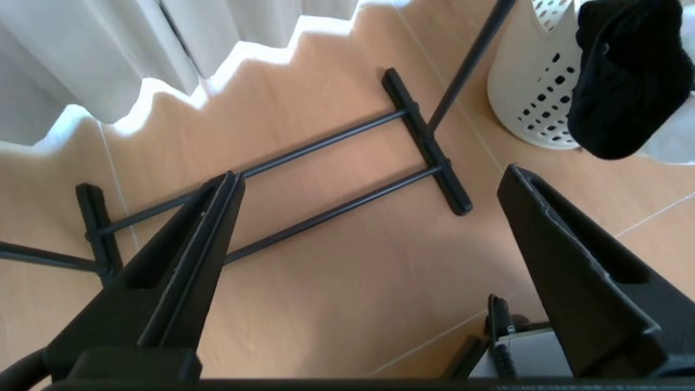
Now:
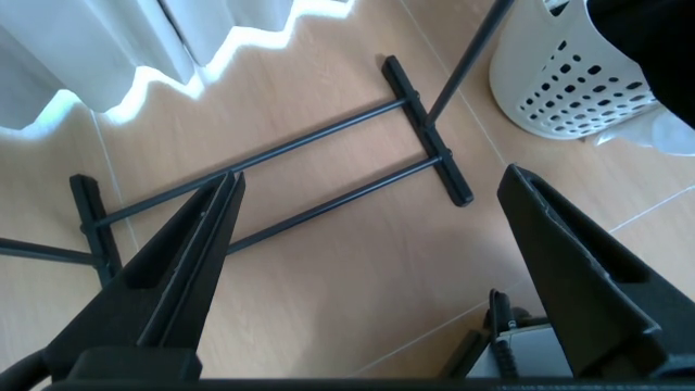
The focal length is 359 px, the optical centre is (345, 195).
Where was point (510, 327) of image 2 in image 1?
[509, 332]
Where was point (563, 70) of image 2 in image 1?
[557, 81]
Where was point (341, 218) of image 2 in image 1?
[342, 227]
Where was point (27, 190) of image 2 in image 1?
[34, 198]
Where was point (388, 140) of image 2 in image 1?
[388, 150]
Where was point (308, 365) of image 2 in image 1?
[309, 372]
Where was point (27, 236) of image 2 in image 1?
[33, 243]
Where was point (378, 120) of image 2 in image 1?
[378, 130]
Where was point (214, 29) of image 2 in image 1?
[219, 43]
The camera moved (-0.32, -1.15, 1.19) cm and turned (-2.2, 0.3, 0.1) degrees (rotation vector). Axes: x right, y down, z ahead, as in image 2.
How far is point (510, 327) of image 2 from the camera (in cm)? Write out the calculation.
Match in image 1: (509, 332)
Lens distortion: small
Without the rotation = (509, 332) rotated by (2.2, -0.3, -0.1) degrees = (505, 316)
Shift in y = 316 − 327 = -11 px
Pixels from centre = 316 − 195 = 121 px
Depth = (focal length × move down − pixels from centre × move ahead) / shift = (359 × (-1.15) − 121 × 1.19) / (-11) = (-412.85 − 143.99) / (-11) = -556.84 / (-11) = 50.6 cm
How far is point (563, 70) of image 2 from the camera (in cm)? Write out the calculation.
Match in image 1: (557, 81)
Lens distortion: small
Without the rotation = (557, 81) rotated by (2.2, -0.3, -0.1) degrees = (557, 66)
Shift in x = 557 − 563 = -6 px, too small to triangulate
Depth ≈ 64.8 cm
